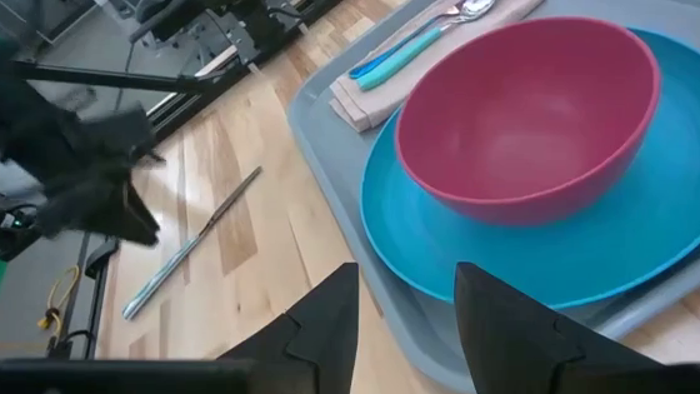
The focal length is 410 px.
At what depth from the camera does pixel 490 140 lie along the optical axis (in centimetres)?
30.2

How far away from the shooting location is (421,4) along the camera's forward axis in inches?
19.99

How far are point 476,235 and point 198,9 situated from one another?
112.1 cm

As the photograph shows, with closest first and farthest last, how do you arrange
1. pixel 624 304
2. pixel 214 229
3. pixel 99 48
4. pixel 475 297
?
pixel 475 297
pixel 624 304
pixel 214 229
pixel 99 48

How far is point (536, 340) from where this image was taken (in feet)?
0.205

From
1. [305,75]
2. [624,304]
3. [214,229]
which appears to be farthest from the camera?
[305,75]

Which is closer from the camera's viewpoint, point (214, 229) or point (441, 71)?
point (441, 71)

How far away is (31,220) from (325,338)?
0.924m

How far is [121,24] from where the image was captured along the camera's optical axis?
422.2cm

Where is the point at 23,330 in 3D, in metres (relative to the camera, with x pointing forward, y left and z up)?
(2.496, 1.980, -0.813)

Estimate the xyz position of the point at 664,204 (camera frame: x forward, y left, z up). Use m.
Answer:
(0.226, -0.184, -0.004)

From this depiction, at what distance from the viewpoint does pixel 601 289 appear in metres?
0.213

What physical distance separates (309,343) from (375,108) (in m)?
0.382

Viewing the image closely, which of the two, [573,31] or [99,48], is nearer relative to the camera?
[573,31]

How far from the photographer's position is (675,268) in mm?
203

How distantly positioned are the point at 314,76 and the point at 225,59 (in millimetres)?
329

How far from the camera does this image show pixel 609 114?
248 mm

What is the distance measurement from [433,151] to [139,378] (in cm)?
26.9

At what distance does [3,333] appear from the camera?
2607 millimetres

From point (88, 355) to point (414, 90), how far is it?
0.455m

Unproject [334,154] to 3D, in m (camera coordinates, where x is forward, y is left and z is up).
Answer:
(0.435, 0.016, 0.045)

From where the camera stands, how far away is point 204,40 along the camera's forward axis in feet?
11.181

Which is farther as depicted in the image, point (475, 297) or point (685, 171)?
point (685, 171)
